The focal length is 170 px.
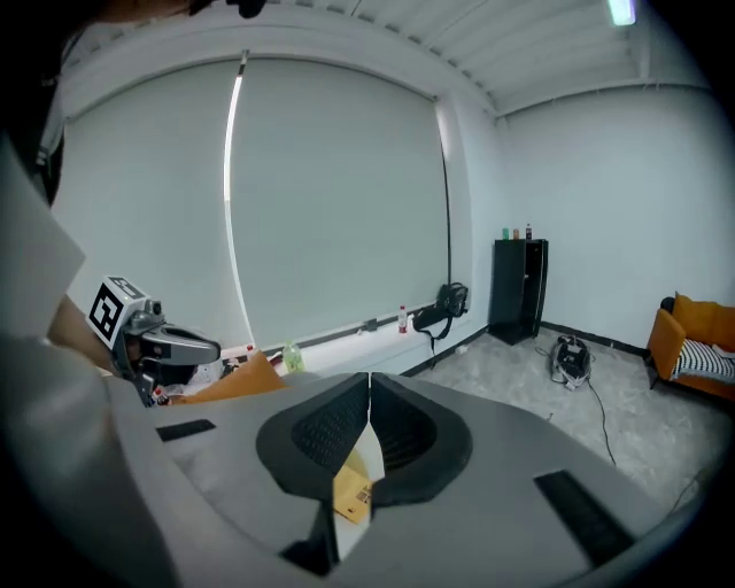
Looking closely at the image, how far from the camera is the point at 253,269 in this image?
98.7 cm

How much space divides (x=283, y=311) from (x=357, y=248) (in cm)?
68.2

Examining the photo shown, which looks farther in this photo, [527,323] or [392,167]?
[527,323]

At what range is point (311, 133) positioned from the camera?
999mm

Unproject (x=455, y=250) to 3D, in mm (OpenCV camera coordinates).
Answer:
(879, -391, 1646)

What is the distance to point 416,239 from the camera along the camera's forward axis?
57.28 inches

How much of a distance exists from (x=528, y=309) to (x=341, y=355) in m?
1.958

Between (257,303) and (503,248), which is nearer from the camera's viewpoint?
(257,303)

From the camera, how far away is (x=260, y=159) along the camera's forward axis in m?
0.894

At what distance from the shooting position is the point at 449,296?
1.459 meters

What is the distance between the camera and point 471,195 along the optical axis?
137.3 centimetres

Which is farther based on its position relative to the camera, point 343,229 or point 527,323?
point 527,323

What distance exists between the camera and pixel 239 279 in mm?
956

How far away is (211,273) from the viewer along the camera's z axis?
0.873 m

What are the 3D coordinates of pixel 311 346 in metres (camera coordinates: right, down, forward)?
(-0.411, 0.409, 1.181)

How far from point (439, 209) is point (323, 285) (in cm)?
129.6

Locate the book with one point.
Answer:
(353, 495)

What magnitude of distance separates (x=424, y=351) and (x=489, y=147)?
2.017 metres
